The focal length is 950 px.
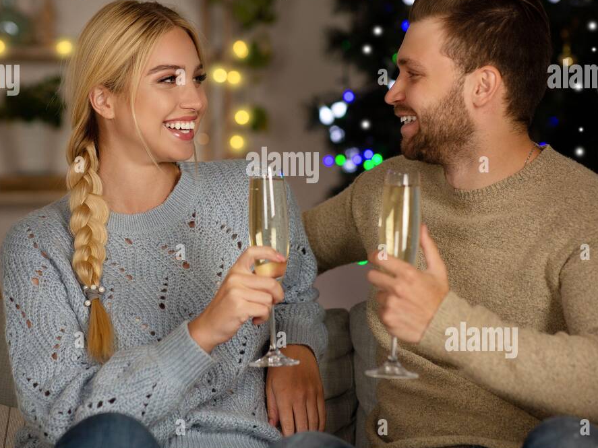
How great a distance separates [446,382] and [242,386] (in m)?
0.37

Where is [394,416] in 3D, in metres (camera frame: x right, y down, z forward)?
(0.17, 0.35, 1.73)

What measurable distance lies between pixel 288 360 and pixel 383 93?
176 centimetres

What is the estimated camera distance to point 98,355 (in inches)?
62.1

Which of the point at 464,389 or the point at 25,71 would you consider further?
the point at 25,71

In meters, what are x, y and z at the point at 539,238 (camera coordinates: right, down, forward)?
(0.40, 0.02, 1.60)

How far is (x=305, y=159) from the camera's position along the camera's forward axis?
4.22 meters

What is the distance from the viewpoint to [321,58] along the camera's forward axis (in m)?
4.07

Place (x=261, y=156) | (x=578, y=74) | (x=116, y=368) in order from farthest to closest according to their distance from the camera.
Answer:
(x=261, y=156), (x=578, y=74), (x=116, y=368)

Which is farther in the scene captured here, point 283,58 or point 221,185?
point 283,58

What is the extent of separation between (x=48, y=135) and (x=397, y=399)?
2.50m

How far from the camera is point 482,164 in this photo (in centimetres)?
170

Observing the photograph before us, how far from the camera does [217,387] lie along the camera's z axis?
1.68m

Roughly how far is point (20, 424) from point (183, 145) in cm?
67

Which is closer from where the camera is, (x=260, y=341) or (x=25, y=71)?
(x=260, y=341)

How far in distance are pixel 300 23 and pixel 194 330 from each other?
2812 mm

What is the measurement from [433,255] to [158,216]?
0.59 meters

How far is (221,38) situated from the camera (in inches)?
158

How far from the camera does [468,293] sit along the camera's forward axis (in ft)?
5.43

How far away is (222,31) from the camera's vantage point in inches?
158

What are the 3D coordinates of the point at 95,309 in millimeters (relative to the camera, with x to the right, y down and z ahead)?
(-347, 146, 1607)

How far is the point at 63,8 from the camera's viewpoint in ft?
12.8

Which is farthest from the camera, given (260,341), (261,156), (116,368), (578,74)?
(261,156)
